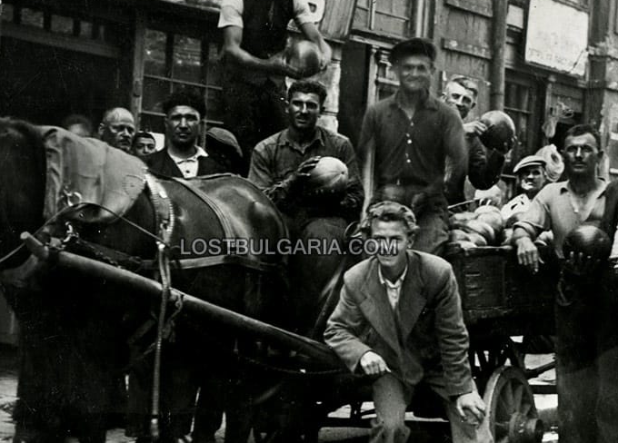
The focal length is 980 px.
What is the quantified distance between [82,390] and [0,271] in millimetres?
618

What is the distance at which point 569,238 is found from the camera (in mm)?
5499

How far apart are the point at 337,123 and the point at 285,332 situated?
7.21 meters

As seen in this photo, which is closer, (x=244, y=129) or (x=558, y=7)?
(x=244, y=129)

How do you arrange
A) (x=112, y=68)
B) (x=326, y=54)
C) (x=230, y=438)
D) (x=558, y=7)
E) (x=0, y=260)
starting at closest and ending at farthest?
(x=0, y=260) < (x=230, y=438) < (x=326, y=54) < (x=112, y=68) < (x=558, y=7)

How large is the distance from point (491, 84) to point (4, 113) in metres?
7.71

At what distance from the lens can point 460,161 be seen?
5.84 metres

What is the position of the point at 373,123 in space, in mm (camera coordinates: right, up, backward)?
(394, 593, -5965)

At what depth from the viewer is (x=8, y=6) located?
8.34 meters

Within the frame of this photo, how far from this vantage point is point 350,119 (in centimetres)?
1229

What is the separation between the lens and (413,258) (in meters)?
5.15

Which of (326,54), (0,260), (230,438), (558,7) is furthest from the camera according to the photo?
(558,7)

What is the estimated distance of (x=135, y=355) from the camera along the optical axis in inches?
174

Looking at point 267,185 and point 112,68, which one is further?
point 112,68

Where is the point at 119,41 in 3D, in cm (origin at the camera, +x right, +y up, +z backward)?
(-178, 169, -919)

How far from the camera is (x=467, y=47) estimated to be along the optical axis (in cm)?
1388

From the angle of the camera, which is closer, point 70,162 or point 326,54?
point 70,162

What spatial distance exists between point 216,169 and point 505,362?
222 centimetres

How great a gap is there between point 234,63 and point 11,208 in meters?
2.31

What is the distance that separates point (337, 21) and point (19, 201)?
7277mm

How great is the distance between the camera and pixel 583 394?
5.76 meters

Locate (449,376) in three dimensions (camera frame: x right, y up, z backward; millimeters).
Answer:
(724, -799, -5039)

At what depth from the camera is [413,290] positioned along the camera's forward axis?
5102 millimetres
